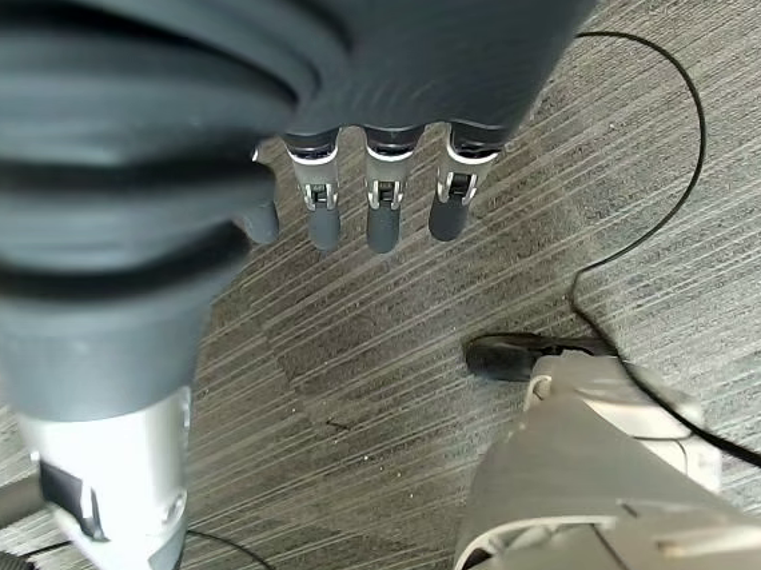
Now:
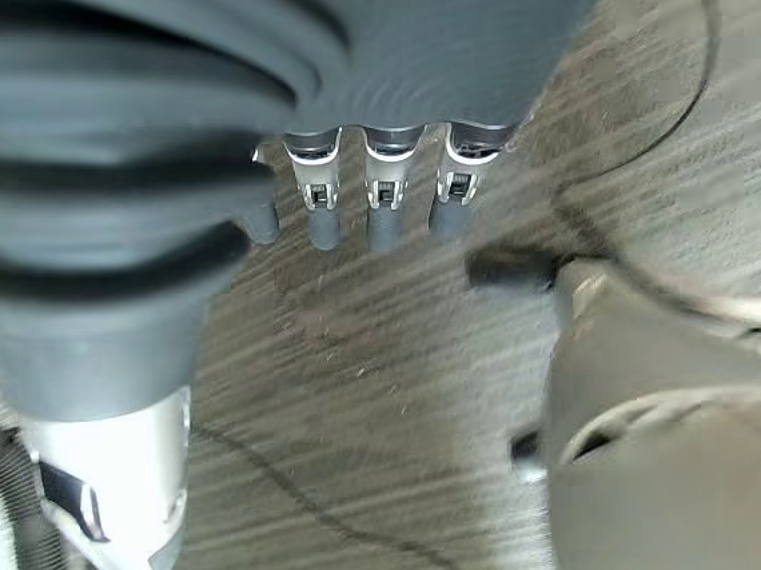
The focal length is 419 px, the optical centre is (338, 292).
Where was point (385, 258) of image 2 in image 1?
[387, 342]
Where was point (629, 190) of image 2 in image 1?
[614, 277]
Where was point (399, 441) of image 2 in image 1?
[409, 529]
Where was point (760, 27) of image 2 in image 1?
[729, 122]
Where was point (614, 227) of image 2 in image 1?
[604, 314]
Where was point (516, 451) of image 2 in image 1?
hidden
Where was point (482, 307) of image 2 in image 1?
[482, 392]
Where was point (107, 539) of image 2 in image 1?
on the gripper
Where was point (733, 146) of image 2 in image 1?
[714, 234]
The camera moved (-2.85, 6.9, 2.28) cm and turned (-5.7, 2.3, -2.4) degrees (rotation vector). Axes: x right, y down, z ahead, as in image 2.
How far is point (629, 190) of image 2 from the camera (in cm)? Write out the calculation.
Match in image 1: (614, 277)
Lens distortion: small
Corrected for the turn = (614, 277) rotated by (5.7, -2.3, 2.4) degrees = (594, 247)
Disparity in y = 247 − 190 = 57 px
Pixels from centre = 247 − 292 = -45 px
Depth = (focal length × move down − pixels from centre × move ahead) / disparity = (419 × 6.9 − (-45) × 2.28) / 57 = (2891.1 − (-102.6)) / 57 = 2993.7 / 57 = 52.5 cm
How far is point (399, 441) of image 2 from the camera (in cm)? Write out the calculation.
Match in image 1: (409, 529)
Lens distortion: small
Corrected for the turn = (409, 529) rotated by (5.7, -2.3, 2.4) degrees = (380, 478)
Disparity in y = 478 − 441 = 37 px
Pixels from centre = 478 − 292 = 186 px
Depth = (focal length × move down − pixels from centre × move ahead) / disparity = (419 × 6.9 − 186 × 2.28) / 37 = (2891.1 − 424.08) / 37 = 2467.02 / 37 = 66.7 cm
